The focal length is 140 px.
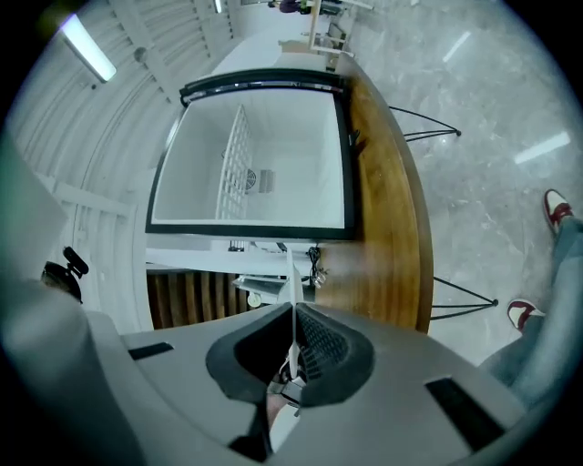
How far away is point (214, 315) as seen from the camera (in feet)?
9.623

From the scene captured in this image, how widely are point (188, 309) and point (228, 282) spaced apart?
1197 millimetres

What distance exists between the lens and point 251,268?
1670 millimetres

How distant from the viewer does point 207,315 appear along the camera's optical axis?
9.043 feet

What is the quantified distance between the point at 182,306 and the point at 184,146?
11.119ft

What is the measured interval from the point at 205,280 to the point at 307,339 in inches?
138.39

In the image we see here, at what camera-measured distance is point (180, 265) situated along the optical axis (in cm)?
169.2

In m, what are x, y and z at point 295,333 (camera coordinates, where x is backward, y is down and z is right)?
(-0.097, 0.077, 0.003)

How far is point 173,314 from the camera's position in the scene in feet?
7.060

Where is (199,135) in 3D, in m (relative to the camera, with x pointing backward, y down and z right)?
(-0.382, -0.375, -0.340)

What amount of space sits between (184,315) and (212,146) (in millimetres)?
3506

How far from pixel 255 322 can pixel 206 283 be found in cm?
351.5

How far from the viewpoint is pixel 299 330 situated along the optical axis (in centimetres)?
9.5

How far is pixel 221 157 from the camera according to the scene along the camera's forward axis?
487mm

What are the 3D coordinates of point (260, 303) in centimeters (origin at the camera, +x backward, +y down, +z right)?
(-140.7, 73.0, -34.5)

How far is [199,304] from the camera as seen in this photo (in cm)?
265.7

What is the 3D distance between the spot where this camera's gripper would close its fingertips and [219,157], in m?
0.609

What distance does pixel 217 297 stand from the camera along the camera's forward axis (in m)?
3.068

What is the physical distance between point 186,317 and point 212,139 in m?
3.585
